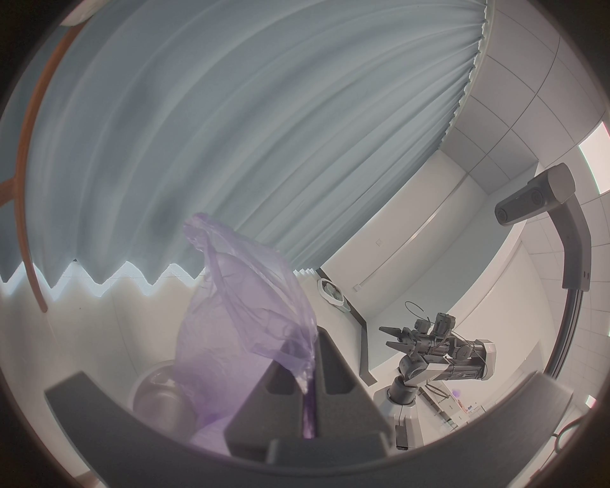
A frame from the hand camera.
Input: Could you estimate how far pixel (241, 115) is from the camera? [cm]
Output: 32.6 centimeters
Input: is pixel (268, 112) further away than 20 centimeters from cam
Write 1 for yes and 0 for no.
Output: 1
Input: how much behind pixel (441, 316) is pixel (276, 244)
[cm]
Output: 64.8 centimeters
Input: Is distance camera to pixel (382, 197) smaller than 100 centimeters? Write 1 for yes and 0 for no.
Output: 0
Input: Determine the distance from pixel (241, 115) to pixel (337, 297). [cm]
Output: 194.9 centimeters
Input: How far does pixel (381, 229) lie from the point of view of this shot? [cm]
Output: 210.7 centimeters
